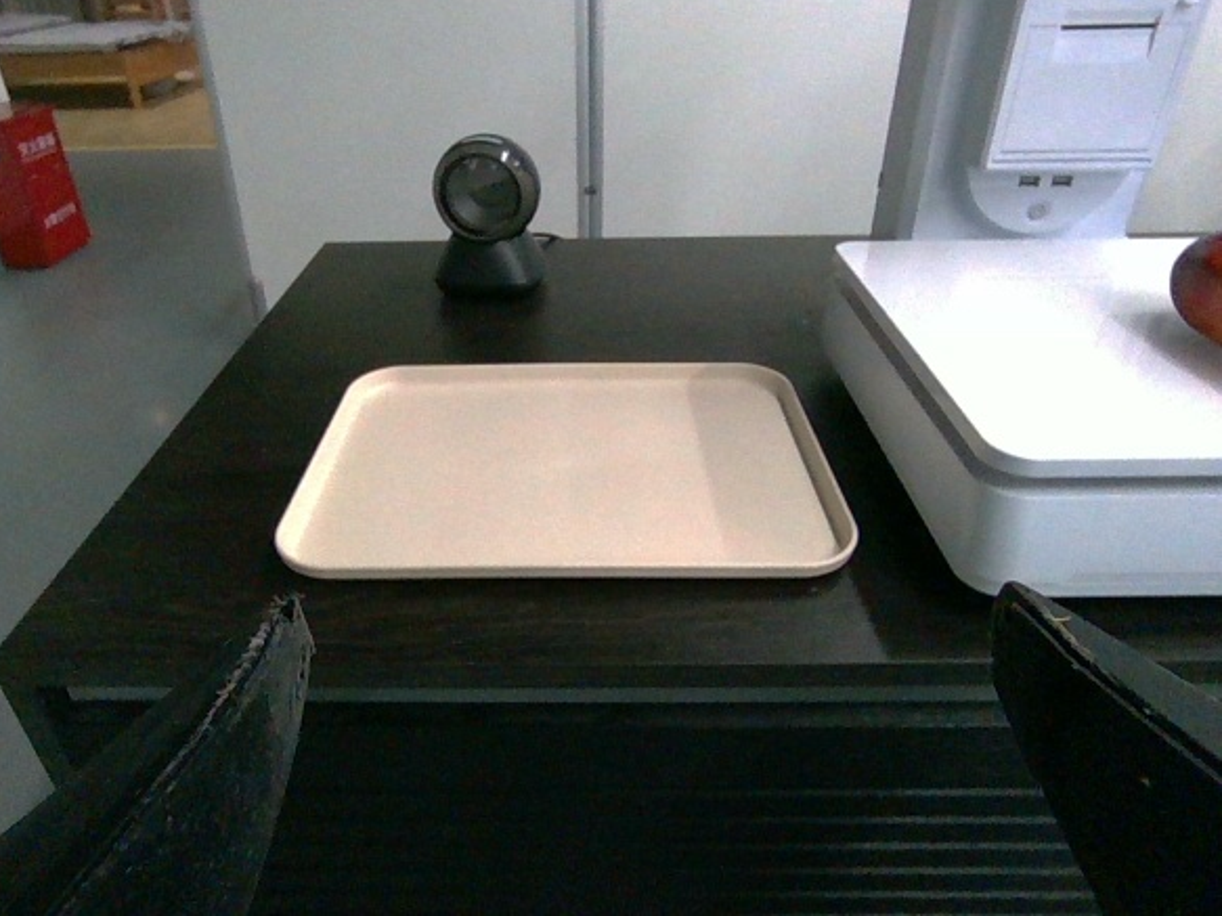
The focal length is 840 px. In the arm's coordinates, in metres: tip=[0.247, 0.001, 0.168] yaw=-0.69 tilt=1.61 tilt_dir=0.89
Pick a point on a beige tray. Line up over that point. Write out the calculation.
Beige tray: pixel (502, 470)
Where the gripper would land: below the picture
Gap right in the picture ≈ -0.052 m
Gap up in the picture ≈ 0.359 m
Picture right, in the arm's axes = (cos(yaw), sin(yaw)) = (cos(-0.69), sin(-0.69)) = (0.771, -0.637)
Picture up, in the arm's axes = (-sin(yaw), cos(yaw)) = (0.637, 0.771)
Move = gap right × picture right + gap up × picture up = -0.052 × (0.771, -0.637) + 0.359 × (0.637, 0.771) = (0.189, 0.310) m
Goal = tip + move = (0.247, 0.001) + (0.189, 0.310) = (0.436, 0.311) m
Distance to move = √(0.189² + 0.310²) = 0.363 m
Lined up before the move (within 0.02 m)? 0.363 ≥ 0.02, so no
